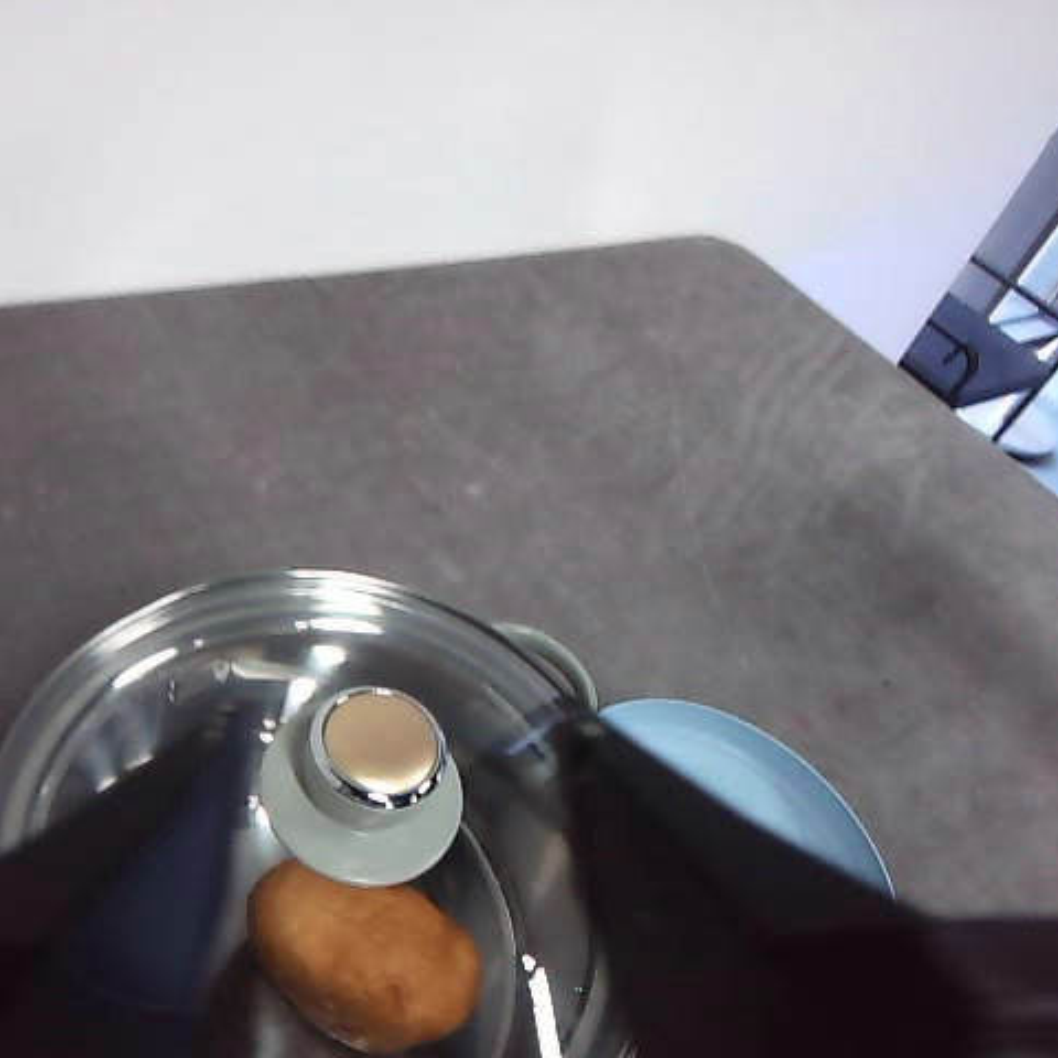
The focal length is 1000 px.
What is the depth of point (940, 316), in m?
2.000
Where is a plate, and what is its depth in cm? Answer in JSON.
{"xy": [726, 754], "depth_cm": 59.8}
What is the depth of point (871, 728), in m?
0.658
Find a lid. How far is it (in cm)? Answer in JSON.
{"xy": [294, 644], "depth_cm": 43.2}
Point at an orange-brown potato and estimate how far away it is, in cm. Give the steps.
Pixel: (378, 968)
Edge pixels: (252, 939), (476, 988)
Size in the image = sqrt((476 - 252)^2 + (988 - 939)^2) = 229 px
Physical size ≈ 8.6 cm
Depth = focal length * physical size / size in the image = 1000 * 8.6 / 229 = 37.6 cm
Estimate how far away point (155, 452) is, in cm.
67.5
